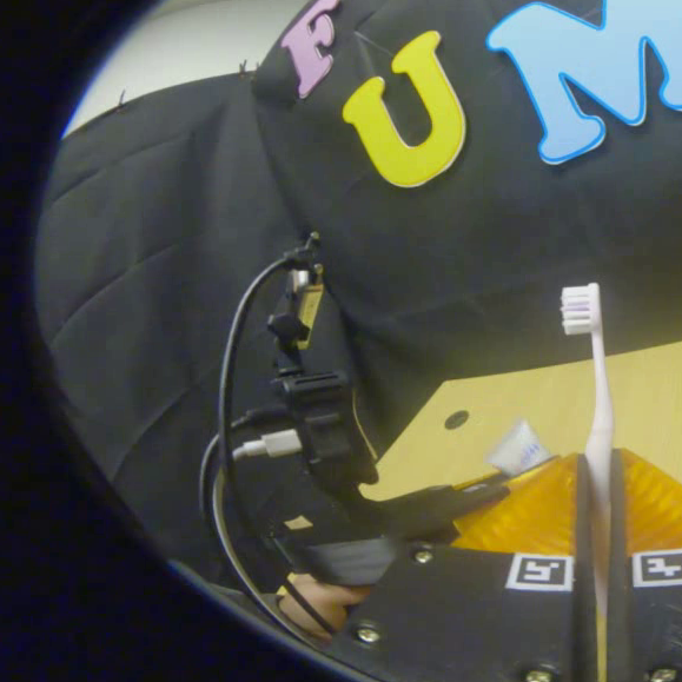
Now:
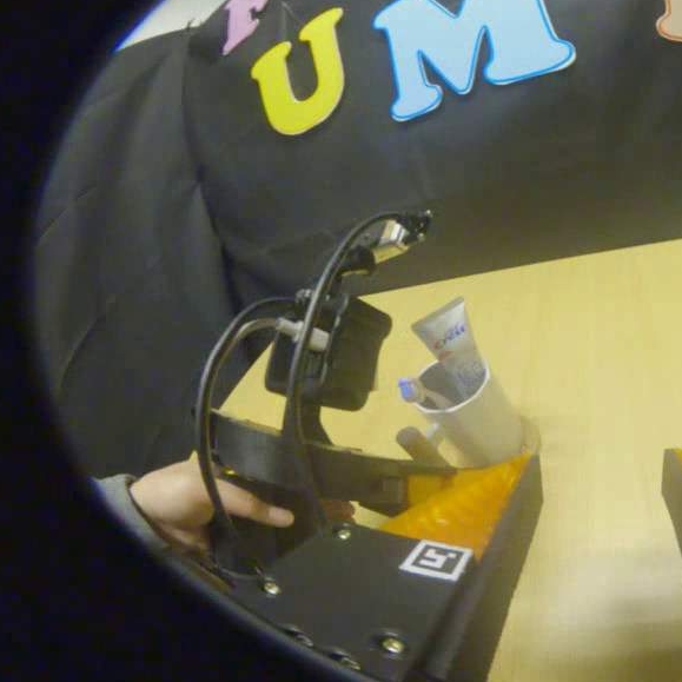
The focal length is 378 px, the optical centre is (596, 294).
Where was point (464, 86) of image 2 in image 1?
[635, 115]
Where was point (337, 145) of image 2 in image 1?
[473, 196]
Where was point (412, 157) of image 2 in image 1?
[577, 207]
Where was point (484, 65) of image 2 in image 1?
[657, 87]
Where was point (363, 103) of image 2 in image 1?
[497, 144]
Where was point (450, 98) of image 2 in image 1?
[618, 132]
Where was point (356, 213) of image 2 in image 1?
[510, 276]
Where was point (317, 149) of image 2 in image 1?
[447, 202]
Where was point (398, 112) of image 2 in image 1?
[549, 153]
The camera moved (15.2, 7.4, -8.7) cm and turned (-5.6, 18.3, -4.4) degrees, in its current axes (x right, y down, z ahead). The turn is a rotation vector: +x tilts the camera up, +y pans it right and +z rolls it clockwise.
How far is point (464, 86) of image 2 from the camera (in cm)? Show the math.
Match in image 1: (635, 115)
Lens distortion: too large to triangulate
Depth ≈ 51.6 cm
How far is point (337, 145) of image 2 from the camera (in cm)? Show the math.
Match in image 1: (473, 196)
Lens distortion: too large to triangulate
Depth ≈ 58.6 cm
